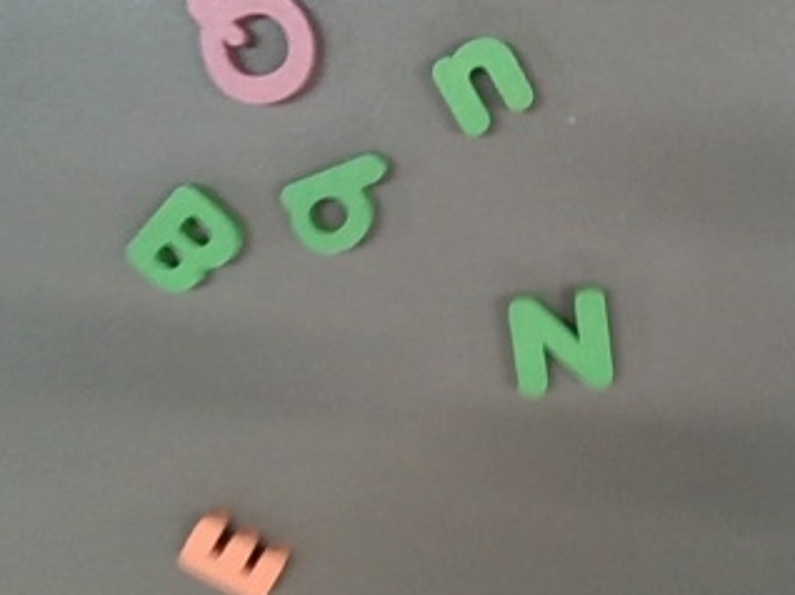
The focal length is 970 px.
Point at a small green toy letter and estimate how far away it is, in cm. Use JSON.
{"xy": [541, 338], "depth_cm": 30.3}
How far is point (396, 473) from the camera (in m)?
0.321
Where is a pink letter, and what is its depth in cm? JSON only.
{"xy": [223, 13], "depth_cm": 27.6}
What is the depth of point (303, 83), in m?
0.283
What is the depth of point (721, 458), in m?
0.318
